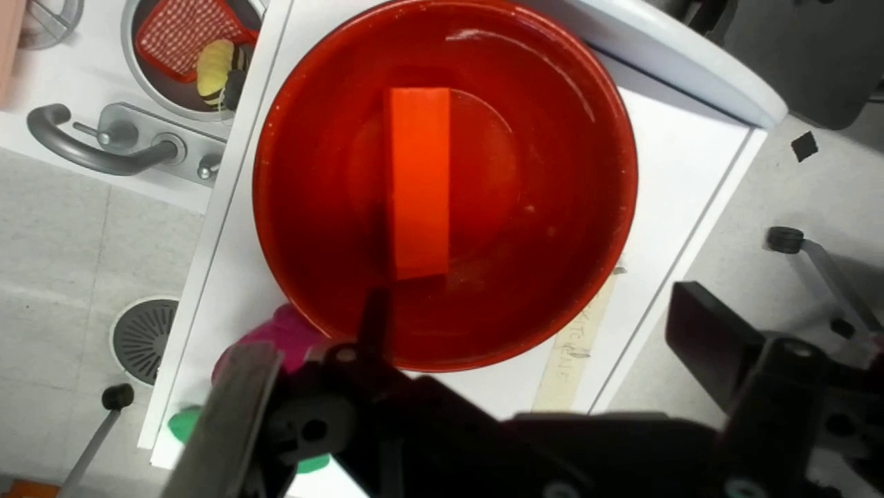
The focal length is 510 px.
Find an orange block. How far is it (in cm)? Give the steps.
Pixel: (418, 106)
Endpoints: (418, 88), (418, 277)
Apparent size = 277 - 88 = 189 px
Actual size: about 9.0 cm
Depth = focal length * actual size / apparent size = 510 * 9.0 / 189 = 24.3 cm
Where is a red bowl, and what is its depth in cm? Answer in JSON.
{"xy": [544, 170], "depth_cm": 24.7}
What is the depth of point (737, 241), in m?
1.265
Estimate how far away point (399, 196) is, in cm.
23.9
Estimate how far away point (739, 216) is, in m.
1.242
